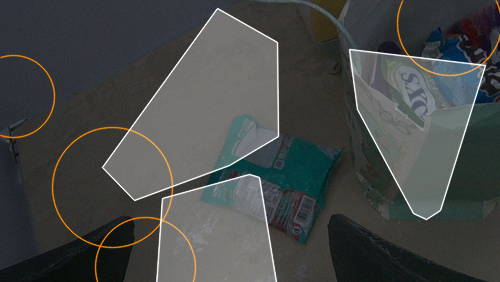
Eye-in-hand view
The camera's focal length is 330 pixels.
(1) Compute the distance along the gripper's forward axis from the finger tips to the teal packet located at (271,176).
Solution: Approximately 8 inches.
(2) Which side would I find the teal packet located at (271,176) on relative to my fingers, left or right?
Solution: The answer is right.
